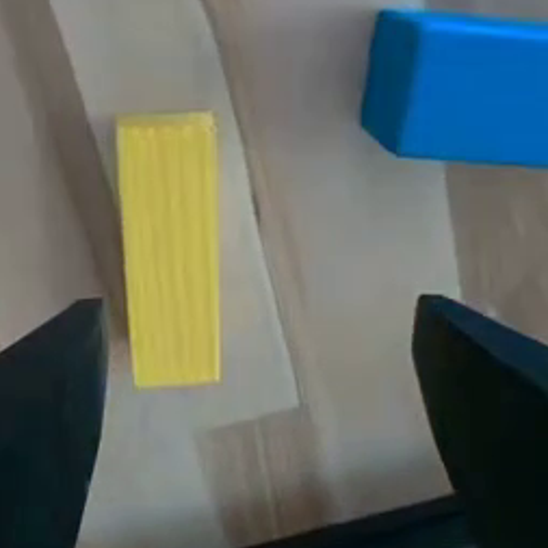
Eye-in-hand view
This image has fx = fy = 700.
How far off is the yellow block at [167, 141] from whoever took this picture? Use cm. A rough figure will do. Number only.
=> 17
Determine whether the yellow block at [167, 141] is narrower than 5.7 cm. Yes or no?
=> Yes.
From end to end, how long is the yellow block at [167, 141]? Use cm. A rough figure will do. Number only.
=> 7
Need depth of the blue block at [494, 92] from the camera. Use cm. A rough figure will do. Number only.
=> 15
